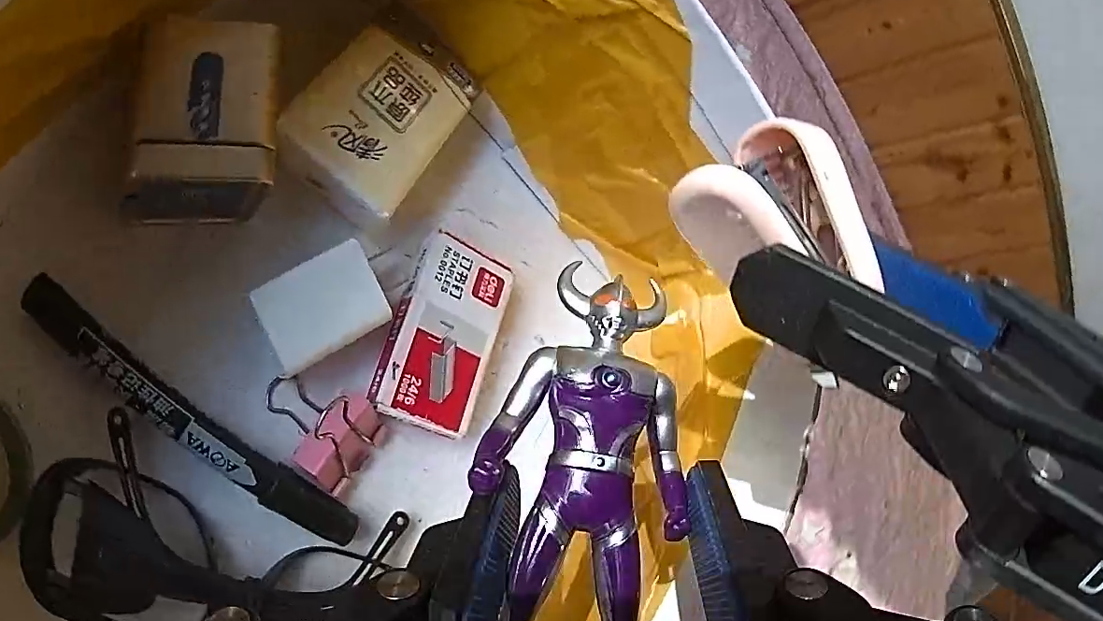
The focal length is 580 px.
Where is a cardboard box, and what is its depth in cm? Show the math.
Location: (448, 319)
Edges: (413, 423), (473, 245)
Apparent size = sqrt((473 - 413)^2 + (423 - 245)^2) = 188 px
Real size: about 6.9 cm
Distance = focal length * real size / apparent size = 580 * 6.9 / 188 = 21.3 cm
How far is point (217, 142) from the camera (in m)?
0.12
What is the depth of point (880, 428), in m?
0.53
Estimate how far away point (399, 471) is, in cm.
19.7
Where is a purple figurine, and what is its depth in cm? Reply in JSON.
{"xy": [603, 395], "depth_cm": 12.2}
